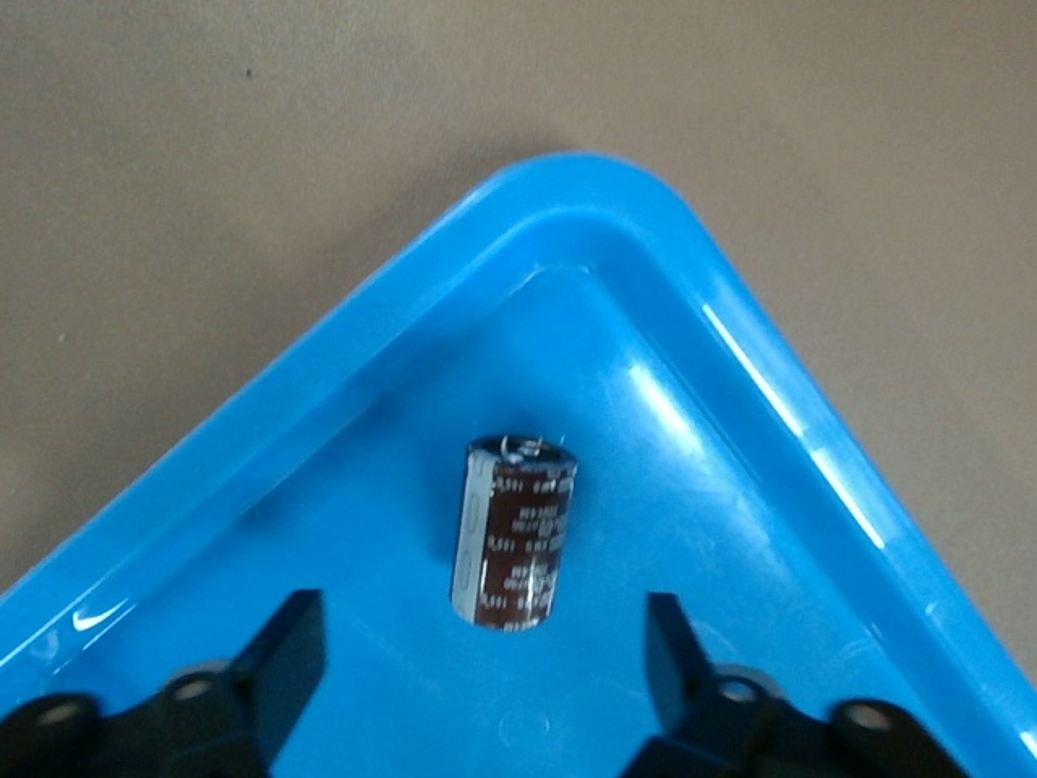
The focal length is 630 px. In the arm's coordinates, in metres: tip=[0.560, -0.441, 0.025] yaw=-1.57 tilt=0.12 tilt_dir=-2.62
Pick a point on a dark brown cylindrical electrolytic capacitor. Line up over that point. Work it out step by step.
Dark brown cylindrical electrolytic capacitor: pixel (514, 532)
Going straight down, the gripper lands at: (484, 632)
Error right in the image ≈ 0.009 m
Error up in the image ≈ 0.029 m
Image right, in the arm's axes = (cos(yaw), sin(yaw)) = (cos(-1.57), sin(-1.57)) = (0.001, -1.000)
Image up, in the arm's axes = (-sin(yaw), cos(yaw)) = (1.000, 0.001)
Move = error right × image right + error up × image up = 0.009 × (0.001, -1.000) + 0.029 × (1.000, 0.001) = (0.029, -0.009) m
New position = tip + move = (0.560, -0.441) + (0.029, -0.009) = (0.589, -0.450) m
Distance to move = √(0.029² + (-0.009)²) = 0.030 m
Lined up before moving (within 0.02 m)? 0.030 ≥ 0.02, so no
